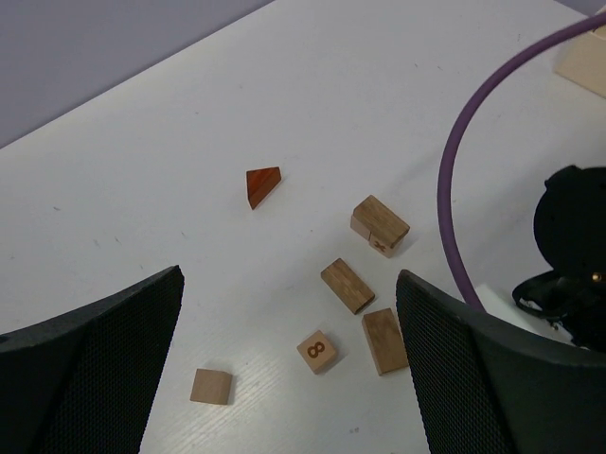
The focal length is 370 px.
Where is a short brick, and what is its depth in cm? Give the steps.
Pixel: (347, 285)
Opposite edges: (330, 265), (365, 305)
Size in the image = √((365 - 330)² + (305 - 265)²) = 53 px
Physical size ≈ 6.0 cm
Depth = focal length × physical size / size in the image = 370 × 6.0 / 53 = 41.9 cm
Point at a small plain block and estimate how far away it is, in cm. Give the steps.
Pixel: (211, 386)
Opposite edges: (193, 384), (230, 389)
Size in the image = √((230 - 193)² + (389 - 384)²) = 37 px
Physical size ≈ 3.8 cm
Depth = focal length × physical size / size in the image = 370 × 3.8 / 37 = 38.0 cm
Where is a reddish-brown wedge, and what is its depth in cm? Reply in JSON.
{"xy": [263, 184], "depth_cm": 46.9}
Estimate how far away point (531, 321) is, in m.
0.242
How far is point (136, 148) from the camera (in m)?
0.542
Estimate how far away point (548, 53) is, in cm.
57.4
